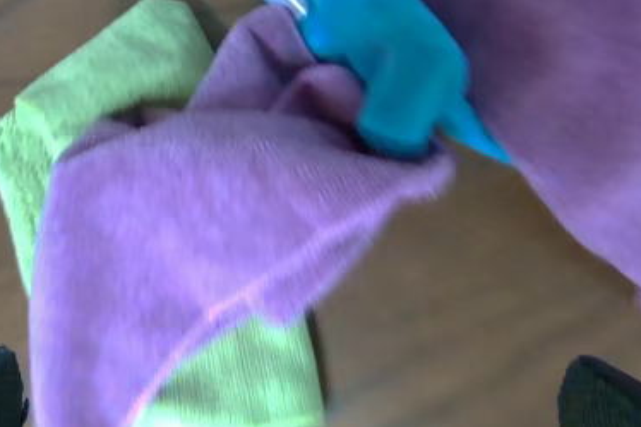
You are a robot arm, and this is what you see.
Which direction along each gripper axis, and how far, to get the fingertips on the purple cloth located at (631, 50)?
(a) left 0.126 m, up 0.035 m, forward 0.136 m
(b) right 0.126 m, down 0.035 m, forward 0.136 m
(c) right 0.126 m, up 0.035 m, forward 0.136 m
(d) left 0.126 m, down 0.035 m, forward 0.136 m
=> c
